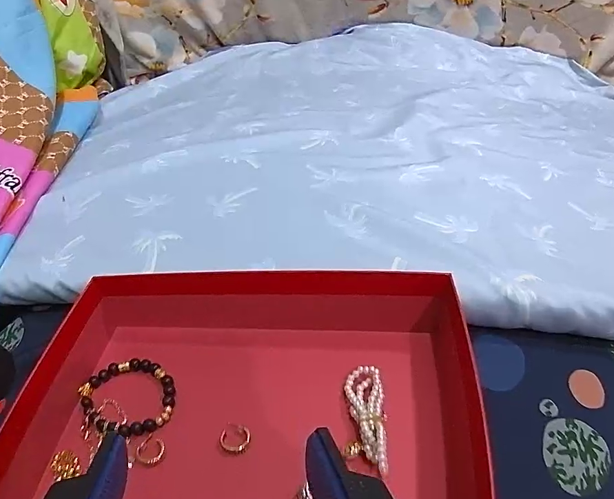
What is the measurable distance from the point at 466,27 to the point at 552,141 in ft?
1.664

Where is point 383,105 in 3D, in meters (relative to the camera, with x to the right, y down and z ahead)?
(0.113, -0.203, 0.575)

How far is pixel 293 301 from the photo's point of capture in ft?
0.879

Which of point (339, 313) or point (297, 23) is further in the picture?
point (297, 23)

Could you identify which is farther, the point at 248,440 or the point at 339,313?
the point at 339,313

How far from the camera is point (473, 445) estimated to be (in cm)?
16.9

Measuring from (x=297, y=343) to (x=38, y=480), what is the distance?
0.606 ft

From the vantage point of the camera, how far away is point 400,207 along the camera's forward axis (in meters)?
0.341

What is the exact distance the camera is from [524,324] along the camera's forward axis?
261 mm

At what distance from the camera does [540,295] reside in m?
0.257

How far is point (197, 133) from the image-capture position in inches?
20.23

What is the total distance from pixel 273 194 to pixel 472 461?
26.7 cm

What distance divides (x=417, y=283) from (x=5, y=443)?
0.828ft

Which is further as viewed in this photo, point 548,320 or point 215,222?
point 215,222

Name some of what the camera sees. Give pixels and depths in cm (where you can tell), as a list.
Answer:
- pearl strand [366,411]
- red tray [466,349]: 20.4 cm
- dark bead bracelet [128,398]

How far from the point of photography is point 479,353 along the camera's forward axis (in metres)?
0.259

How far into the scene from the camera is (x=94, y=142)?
1.808 ft

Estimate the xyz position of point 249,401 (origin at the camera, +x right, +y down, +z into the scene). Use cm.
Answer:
(-3.3, 8.8, 23.6)
